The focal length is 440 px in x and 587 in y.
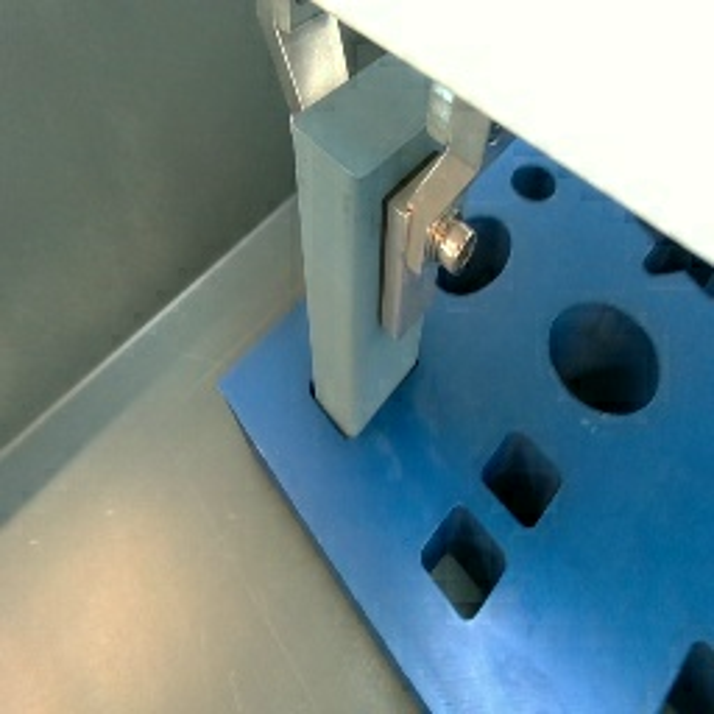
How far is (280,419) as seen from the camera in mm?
177

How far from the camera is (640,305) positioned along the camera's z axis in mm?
181

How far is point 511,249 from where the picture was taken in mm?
201

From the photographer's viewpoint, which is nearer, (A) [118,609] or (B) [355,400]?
(B) [355,400]

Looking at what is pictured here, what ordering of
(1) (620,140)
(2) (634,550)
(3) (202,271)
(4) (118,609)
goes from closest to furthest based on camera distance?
(1) (620,140)
(2) (634,550)
(4) (118,609)
(3) (202,271)

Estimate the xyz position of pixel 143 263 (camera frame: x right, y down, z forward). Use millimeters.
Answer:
(-123, -42, 260)

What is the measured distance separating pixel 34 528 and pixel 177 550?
79mm

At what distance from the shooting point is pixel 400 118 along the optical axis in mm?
107

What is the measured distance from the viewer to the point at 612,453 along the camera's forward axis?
0.512 feet

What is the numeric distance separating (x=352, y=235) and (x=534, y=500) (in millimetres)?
115

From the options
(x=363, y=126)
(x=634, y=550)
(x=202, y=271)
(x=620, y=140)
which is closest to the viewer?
(x=620, y=140)

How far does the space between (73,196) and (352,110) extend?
19.0cm

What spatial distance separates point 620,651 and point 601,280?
0.113 meters

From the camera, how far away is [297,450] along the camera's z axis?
170mm

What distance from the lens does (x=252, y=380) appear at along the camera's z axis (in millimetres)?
186

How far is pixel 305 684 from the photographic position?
0.179m

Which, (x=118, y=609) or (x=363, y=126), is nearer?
(x=363, y=126)

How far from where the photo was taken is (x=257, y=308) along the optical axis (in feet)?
0.878

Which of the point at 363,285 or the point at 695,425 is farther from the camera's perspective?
the point at 695,425

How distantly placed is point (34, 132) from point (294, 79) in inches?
6.70

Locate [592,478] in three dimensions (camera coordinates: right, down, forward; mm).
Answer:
(86, 32, 153)

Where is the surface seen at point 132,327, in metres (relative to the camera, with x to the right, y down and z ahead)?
(-0.134, -0.014, 0.268)

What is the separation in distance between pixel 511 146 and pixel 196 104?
18.0 cm
